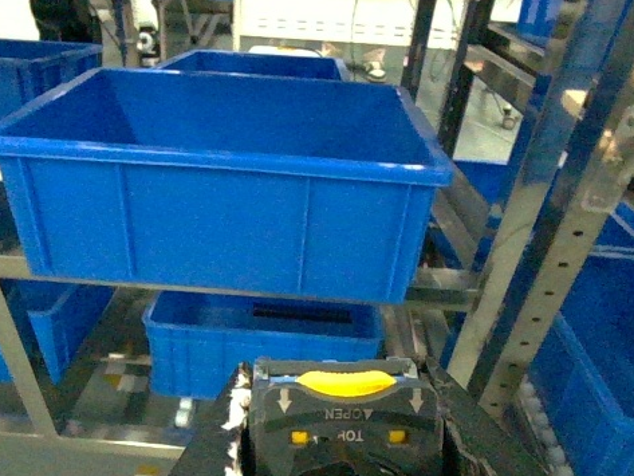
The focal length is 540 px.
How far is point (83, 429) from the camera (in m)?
0.974
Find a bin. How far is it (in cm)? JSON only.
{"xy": [215, 199], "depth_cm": 54.9}
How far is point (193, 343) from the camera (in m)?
0.970
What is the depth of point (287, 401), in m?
0.081
